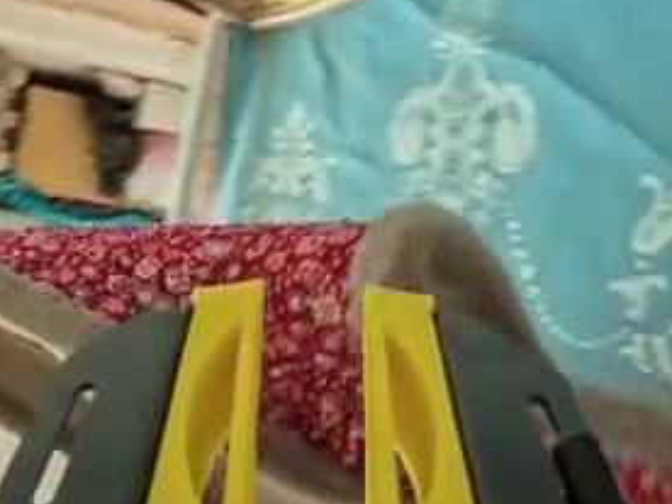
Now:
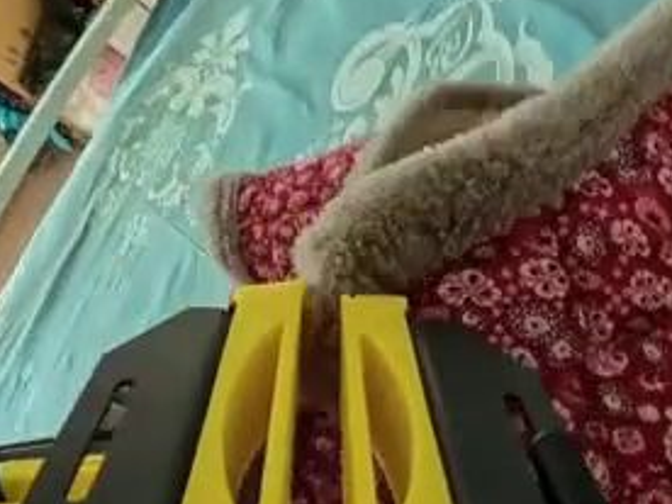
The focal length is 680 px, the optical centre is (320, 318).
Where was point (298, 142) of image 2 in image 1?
[381, 199]
